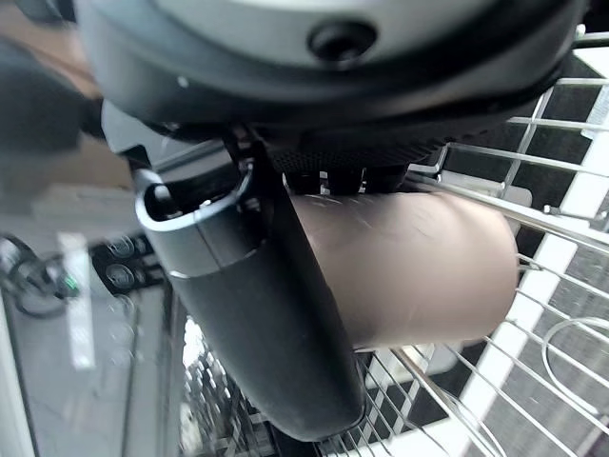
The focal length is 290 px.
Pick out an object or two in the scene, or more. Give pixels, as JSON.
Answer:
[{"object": "cup", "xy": [409, 271]}]

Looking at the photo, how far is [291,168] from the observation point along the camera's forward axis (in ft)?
0.306

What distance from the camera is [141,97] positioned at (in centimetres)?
5.0

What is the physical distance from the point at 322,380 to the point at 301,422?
0.017 meters

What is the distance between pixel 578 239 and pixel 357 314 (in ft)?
0.247

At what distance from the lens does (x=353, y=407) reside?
0.092 meters

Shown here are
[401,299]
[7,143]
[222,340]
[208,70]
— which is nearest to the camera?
[208,70]

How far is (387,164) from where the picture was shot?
8.6 centimetres

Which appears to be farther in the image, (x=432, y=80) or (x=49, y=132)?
(x=49, y=132)

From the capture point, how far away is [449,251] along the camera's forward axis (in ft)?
0.357

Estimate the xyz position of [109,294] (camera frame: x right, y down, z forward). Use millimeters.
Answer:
(-150, 44, 222)

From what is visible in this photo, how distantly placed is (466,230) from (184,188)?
4.05 inches

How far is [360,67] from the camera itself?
4.6 cm

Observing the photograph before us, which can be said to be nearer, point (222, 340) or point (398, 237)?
point (222, 340)

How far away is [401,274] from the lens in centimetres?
10.6

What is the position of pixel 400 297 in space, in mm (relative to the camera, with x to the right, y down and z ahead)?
(36, 22, 106)

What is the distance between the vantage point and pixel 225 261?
0.061 metres
